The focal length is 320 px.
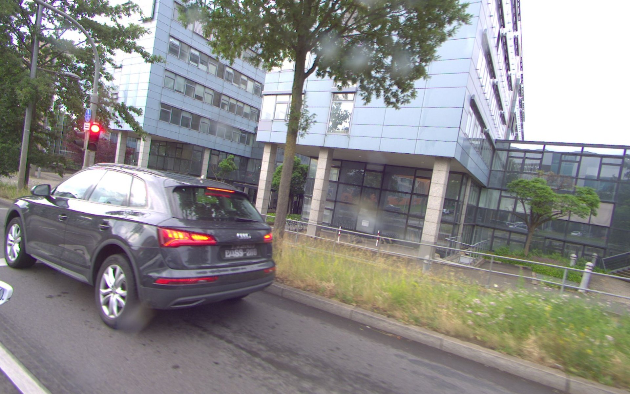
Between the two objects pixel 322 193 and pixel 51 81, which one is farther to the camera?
pixel 322 193

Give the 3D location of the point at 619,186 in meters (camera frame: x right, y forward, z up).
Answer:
(22.67, 24.18, 1.36)

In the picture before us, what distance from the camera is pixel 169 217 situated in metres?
3.13

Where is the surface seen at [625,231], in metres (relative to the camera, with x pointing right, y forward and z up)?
(22.87, 23.96, -1.81)

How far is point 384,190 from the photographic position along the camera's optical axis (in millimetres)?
24928

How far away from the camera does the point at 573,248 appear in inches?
1009

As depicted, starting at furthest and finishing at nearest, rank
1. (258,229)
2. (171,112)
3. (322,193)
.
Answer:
(171,112) → (322,193) → (258,229)

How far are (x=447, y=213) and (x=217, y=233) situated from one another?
70.6 ft

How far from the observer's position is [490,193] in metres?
29.0

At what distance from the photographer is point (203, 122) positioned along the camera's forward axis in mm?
38371

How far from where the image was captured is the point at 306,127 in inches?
272

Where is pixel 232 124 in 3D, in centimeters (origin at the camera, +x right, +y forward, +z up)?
(-1086, 4194, 1015)

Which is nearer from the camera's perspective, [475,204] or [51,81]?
[51,81]

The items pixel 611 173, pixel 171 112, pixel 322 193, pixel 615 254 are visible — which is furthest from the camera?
pixel 171 112

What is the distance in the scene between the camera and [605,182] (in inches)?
972

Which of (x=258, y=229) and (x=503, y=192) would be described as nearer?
(x=258, y=229)

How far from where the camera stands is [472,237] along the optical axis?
29.5m

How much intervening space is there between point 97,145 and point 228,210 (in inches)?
317

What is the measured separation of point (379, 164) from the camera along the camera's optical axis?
25114 millimetres

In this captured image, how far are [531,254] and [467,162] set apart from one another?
357 inches

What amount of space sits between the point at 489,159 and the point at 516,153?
3.24m

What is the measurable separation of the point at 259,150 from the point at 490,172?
28.7 meters

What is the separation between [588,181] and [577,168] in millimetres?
6187
